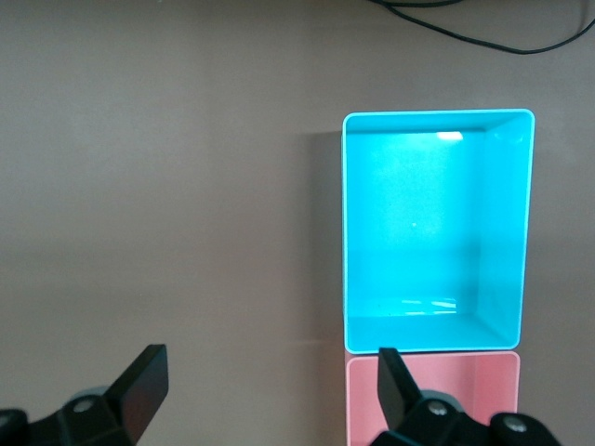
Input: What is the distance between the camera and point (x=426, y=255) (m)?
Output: 0.569 m
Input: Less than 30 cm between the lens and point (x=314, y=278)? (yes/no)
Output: no
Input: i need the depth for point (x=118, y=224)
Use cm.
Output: 56.4 cm
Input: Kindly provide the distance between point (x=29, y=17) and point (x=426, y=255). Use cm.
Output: 69.4 cm
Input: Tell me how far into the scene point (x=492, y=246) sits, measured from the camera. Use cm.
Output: 53.0 cm
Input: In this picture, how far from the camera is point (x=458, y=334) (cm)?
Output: 51.3 cm
